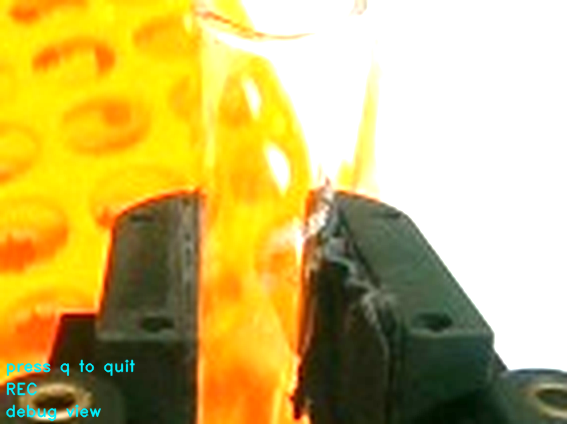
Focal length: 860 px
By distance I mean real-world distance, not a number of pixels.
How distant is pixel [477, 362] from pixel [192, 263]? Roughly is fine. 3 cm.
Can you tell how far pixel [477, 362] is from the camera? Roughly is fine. 7 cm.
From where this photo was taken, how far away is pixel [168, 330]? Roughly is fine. 7 cm.
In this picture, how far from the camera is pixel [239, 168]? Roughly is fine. 7 cm.
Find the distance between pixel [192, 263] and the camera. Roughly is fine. 8 cm.
